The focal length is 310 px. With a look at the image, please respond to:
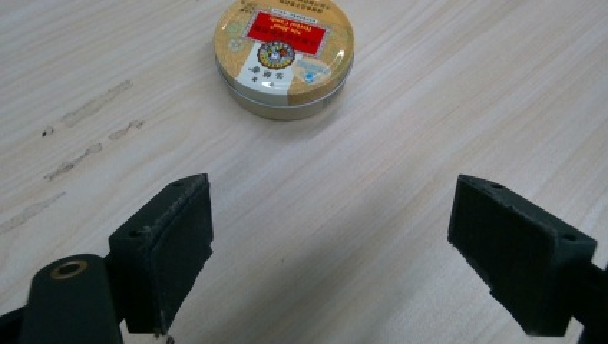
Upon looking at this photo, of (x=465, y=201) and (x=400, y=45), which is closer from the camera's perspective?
(x=465, y=201)

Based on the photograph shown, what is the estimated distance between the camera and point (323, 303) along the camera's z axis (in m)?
0.133

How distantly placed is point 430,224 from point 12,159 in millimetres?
206

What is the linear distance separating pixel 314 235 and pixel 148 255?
0.291ft

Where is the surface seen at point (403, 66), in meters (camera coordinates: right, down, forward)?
(0.057, -0.061, 0.179)

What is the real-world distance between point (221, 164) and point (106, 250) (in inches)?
2.50

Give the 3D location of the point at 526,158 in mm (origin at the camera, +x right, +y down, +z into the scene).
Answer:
(115, -7, 160)

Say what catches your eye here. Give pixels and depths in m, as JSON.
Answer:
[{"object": "tin", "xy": [286, 55], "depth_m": 0.149}]

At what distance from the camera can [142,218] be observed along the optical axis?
0.070 m

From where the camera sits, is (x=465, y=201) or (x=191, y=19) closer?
(x=465, y=201)

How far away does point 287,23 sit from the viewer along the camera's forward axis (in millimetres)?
156

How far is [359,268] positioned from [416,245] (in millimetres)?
29

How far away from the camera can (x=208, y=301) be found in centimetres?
13.2

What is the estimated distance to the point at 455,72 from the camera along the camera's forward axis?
0.178 meters

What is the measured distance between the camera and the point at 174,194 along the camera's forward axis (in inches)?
3.16

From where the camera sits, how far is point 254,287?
0.135 meters

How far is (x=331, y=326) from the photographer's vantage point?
5.12 inches

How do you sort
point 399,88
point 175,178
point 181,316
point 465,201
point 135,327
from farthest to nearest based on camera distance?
point 399,88
point 175,178
point 181,316
point 465,201
point 135,327
